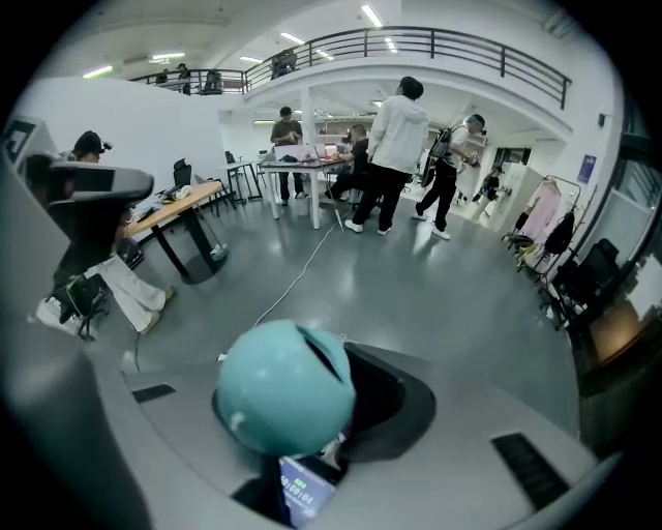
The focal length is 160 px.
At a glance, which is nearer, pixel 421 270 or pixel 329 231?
pixel 421 270

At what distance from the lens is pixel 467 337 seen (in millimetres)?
898

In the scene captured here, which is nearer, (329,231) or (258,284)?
(258,284)

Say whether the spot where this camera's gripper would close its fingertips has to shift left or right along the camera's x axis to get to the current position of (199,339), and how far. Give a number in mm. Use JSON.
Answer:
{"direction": "left", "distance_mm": 923}

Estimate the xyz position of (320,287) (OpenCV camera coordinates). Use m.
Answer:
(-0.086, 0.182, 1.254)

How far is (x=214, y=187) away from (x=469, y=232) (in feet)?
11.805

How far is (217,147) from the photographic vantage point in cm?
237.3

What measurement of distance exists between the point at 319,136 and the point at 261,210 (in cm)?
235.6

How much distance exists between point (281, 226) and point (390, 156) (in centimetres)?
150.8

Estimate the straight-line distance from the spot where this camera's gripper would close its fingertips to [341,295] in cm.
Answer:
111.6

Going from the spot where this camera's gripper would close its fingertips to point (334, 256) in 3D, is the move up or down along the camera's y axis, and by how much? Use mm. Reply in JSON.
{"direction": "up", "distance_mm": 139}

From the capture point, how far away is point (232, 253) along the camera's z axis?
1.578 m

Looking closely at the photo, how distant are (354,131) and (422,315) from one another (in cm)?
238.3

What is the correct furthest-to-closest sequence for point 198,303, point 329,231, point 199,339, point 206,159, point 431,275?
1. point 206,159
2. point 329,231
3. point 431,275
4. point 198,303
5. point 199,339

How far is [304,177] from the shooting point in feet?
8.402

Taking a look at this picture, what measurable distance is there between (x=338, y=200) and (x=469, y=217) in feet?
9.644

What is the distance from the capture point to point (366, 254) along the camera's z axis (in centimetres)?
159.3

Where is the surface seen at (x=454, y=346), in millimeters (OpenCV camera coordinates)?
(881, 580, 865)

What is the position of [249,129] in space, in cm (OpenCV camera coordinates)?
(-291.8, -487.1, 421.5)

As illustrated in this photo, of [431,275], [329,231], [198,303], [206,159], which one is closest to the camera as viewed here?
[198,303]

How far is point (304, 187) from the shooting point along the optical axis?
8.542 feet

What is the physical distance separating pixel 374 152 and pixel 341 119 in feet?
11.960

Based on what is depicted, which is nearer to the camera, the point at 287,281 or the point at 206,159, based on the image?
the point at 287,281

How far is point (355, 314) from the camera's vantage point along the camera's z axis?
42.59 inches

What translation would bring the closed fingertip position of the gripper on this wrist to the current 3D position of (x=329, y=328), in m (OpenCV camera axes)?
(-0.002, 0.371, 0.887)

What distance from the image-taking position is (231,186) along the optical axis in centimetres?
261.1

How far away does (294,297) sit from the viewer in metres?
1.171
